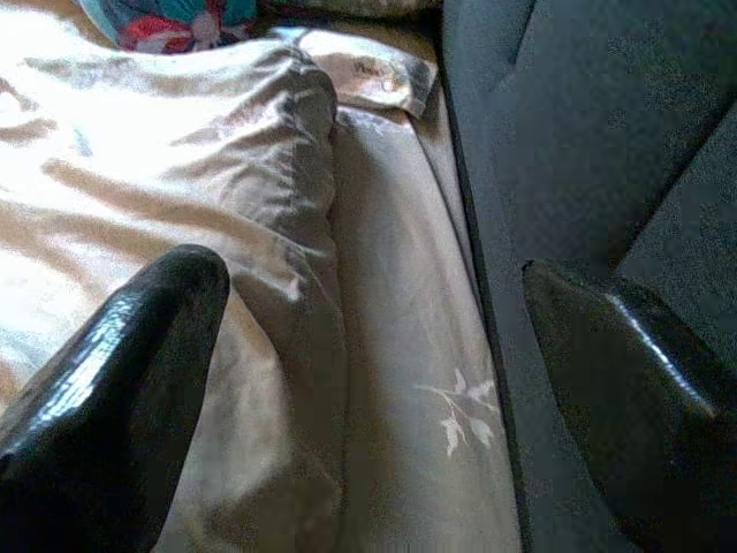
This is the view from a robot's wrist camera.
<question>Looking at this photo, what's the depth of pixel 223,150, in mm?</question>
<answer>397mm</answer>
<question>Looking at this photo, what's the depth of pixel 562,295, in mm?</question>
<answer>87mm</answer>
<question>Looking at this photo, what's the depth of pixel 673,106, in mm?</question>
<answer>194mm</answer>
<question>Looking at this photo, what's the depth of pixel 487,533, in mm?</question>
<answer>319mm</answer>
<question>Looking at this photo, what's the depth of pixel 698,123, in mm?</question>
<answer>179mm</answer>
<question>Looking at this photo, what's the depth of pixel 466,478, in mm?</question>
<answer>344mm</answer>
